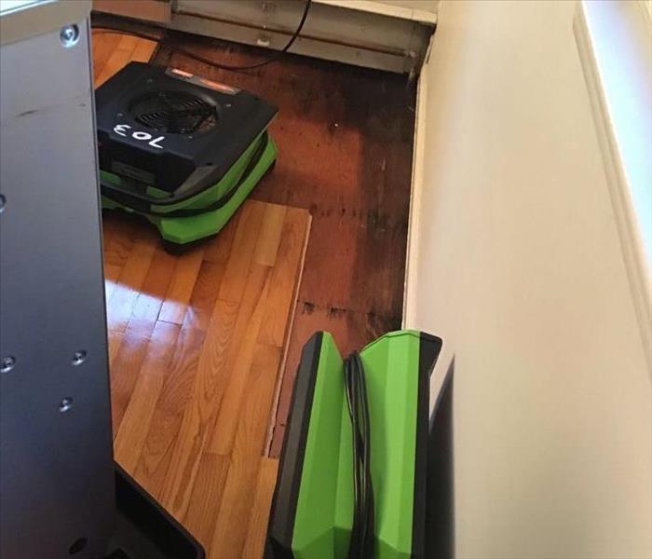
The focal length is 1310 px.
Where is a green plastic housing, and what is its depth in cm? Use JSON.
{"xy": [204, 199], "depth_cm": 283.0}
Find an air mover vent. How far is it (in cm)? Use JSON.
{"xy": [173, 113], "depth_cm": 291.4}
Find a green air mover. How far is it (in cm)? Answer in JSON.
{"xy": [364, 470], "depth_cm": 201.6}
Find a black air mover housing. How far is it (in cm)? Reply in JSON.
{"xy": [174, 124], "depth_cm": 288.9}
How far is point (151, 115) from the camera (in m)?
2.90
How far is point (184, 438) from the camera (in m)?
2.57
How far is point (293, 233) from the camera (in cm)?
299.7
